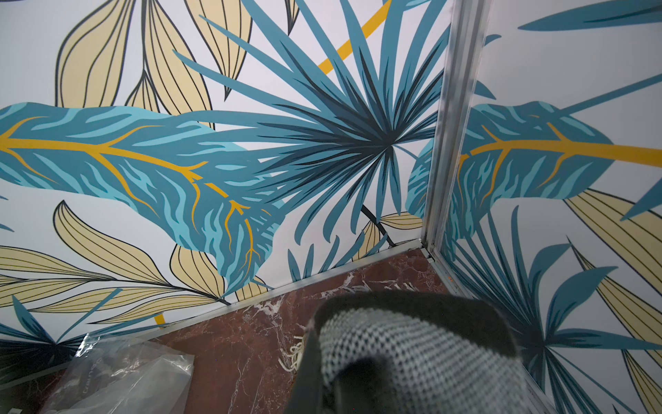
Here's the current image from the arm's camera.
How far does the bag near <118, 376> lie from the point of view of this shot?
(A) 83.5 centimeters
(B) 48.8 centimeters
B
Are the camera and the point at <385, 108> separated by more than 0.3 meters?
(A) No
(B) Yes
B
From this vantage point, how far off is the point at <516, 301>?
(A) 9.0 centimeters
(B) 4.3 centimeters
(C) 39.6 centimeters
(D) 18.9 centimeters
C
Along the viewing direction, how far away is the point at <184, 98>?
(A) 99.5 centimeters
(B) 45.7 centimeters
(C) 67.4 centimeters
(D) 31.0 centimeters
D
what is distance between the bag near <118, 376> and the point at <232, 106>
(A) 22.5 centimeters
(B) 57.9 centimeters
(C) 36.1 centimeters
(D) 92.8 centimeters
B
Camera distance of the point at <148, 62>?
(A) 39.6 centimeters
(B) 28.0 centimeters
B
